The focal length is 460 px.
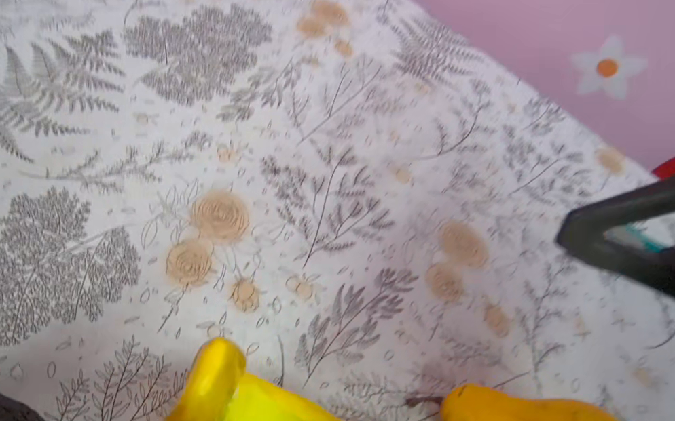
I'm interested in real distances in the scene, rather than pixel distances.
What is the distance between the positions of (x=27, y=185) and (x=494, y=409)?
28.2cm

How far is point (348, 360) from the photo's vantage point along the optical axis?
0.873 feet

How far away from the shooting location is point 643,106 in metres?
0.518

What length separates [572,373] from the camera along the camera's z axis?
1.055 ft

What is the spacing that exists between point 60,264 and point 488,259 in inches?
11.05

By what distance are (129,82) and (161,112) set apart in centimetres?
3.5

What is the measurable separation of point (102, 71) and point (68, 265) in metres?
0.151

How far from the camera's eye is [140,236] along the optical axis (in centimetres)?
25.5

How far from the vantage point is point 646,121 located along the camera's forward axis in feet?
1.716

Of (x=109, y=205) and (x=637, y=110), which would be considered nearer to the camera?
(x=109, y=205)

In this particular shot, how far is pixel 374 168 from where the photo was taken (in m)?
0.356

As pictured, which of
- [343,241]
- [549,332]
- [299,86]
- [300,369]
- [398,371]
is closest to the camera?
[300,369]

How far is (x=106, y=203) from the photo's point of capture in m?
0.257

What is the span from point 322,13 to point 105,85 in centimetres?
22.8

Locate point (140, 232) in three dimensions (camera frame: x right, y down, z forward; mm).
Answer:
(-119, 13, 256)

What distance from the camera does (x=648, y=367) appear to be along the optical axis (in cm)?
34.7

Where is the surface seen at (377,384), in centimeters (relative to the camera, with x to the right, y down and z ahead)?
(1.9, 9.1, 26.5)

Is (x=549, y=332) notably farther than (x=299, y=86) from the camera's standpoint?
No

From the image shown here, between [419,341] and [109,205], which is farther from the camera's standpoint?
[419,341]

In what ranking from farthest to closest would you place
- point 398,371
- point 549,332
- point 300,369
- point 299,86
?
point 299,86
point 549,332
point 398,371
point 300,369

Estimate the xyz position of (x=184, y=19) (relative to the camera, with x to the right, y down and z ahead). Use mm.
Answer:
(-133, -153, 372)

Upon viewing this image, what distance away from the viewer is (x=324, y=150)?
348 millimetres

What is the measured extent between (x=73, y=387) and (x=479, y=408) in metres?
0.202
